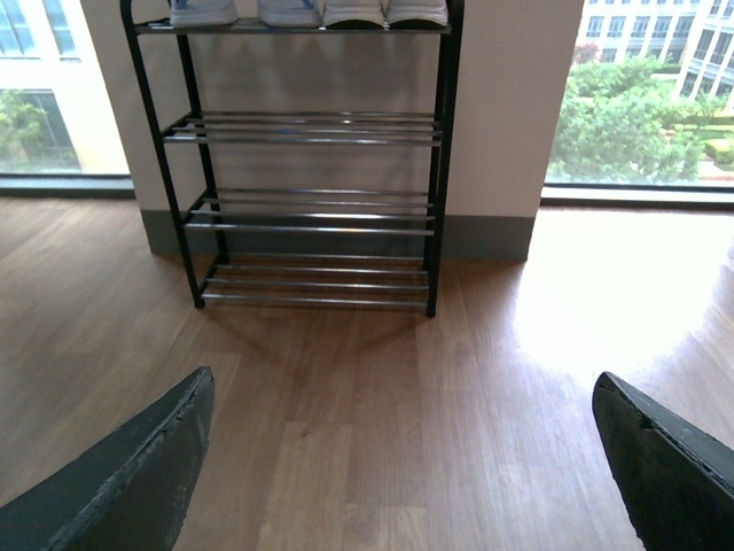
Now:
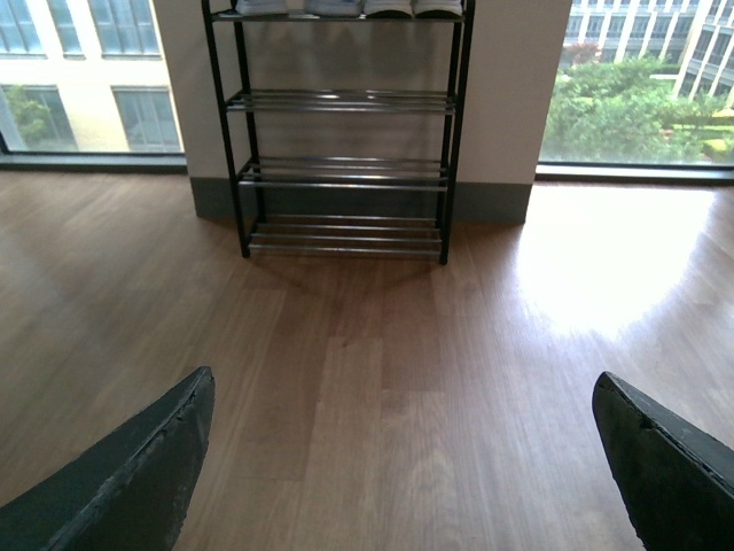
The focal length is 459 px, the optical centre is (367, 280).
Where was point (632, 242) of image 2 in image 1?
[633, 242]
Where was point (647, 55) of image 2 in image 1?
[648, 55]
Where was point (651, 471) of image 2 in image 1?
on the gripper
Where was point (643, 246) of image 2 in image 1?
[644, 246]
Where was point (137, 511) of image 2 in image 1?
on the gripper
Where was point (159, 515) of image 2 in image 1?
on the gripper
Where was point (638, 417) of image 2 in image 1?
on the gripper
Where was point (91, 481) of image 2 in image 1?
on the gripper
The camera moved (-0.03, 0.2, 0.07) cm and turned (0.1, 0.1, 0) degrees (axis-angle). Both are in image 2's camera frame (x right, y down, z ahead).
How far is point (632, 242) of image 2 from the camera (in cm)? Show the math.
In image 1: (633, 242)
Lens distortion: small
Corrected for the turn = (633, 242) rotated by (-0.1, -0.1, 0) degrees = (632, 243)
Parallax in y = 243 − 242 = 1 px, too small to triangulate
Estimated depth ≈ 120.7 cm
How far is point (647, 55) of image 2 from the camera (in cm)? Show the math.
In image 1: (648, 55)
Lens distortion: small
Corrected for the turn = (648, 55) rotated by (-0.1, -0.1, 0) degrees = (647, 56)
Parallax in y = 56 − 55 = 1 px, too small to triangulate
Estimated depth ≈ 135.2 cm
